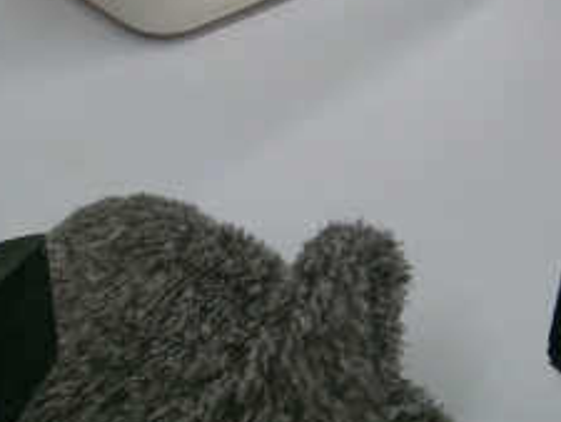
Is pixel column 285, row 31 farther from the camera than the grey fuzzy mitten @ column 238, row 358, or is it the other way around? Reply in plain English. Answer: It would be pixel column 285, row 31.
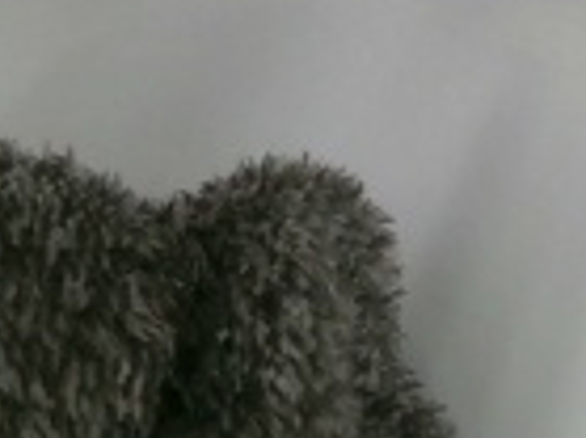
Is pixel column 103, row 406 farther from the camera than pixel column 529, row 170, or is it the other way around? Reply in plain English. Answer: It would be pixel column 529, row 170.
